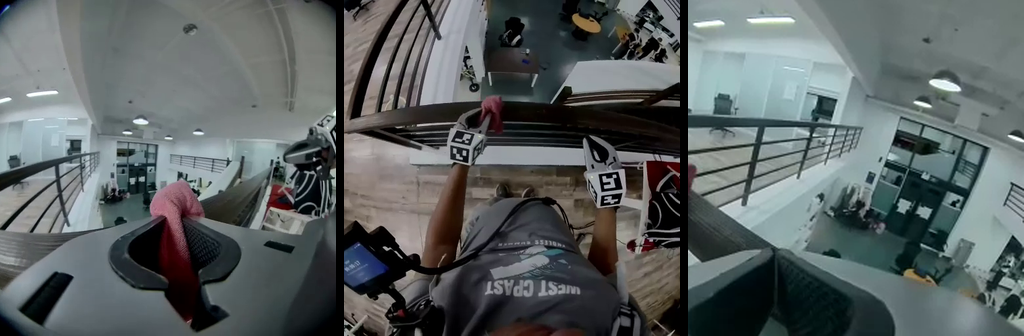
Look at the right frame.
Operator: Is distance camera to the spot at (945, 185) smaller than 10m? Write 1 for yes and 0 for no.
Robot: 1
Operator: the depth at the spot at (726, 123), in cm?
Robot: 112.4cm
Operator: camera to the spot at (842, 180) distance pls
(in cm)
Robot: 820.3cm
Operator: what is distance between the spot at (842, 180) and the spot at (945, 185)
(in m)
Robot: 3.958m
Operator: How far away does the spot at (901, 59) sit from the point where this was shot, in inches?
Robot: 234.5in
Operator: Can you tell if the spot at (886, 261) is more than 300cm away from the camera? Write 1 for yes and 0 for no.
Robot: 1
